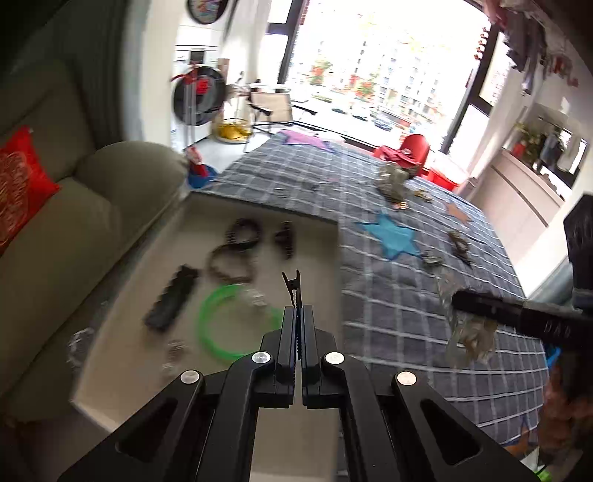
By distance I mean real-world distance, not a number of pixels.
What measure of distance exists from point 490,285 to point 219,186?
1.815ft

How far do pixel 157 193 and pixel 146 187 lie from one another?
33mm

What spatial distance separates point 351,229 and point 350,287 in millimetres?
112

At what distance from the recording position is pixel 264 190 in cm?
37.2

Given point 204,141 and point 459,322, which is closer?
point 459,322

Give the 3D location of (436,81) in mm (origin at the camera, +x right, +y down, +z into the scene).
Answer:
(1296, -1623, 1397)

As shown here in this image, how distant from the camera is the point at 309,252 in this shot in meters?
0.29

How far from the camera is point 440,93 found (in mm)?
1465

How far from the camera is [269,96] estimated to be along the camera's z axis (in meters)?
1.46

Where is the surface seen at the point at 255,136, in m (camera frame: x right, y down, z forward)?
(-0.389, -1.059, 1.858)

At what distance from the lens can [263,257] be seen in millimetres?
265

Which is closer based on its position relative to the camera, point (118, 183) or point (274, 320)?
point (274, 320)

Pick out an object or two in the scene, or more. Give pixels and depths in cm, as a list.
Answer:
- tray (196, 363): 16.5 cm

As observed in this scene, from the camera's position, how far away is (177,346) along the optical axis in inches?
6.68

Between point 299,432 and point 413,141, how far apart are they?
209.3 centimetres

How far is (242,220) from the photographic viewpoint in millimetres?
283

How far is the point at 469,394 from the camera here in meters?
0.18

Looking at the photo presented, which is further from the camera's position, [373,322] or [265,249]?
[265,249]
